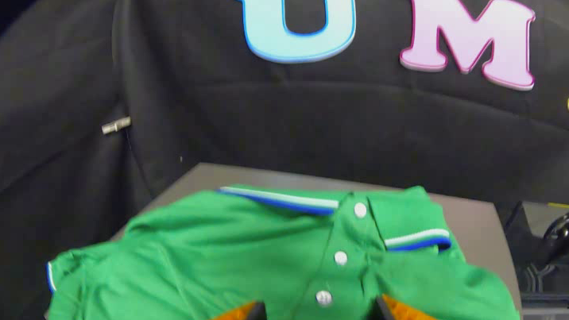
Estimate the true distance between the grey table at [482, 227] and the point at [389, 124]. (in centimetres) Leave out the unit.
49.3
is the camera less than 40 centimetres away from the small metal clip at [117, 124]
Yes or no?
No
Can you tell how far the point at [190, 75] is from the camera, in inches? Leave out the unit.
27.7
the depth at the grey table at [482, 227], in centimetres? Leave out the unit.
18.1
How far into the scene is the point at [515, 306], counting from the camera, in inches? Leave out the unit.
3.8
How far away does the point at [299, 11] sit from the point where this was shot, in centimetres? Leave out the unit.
54.8
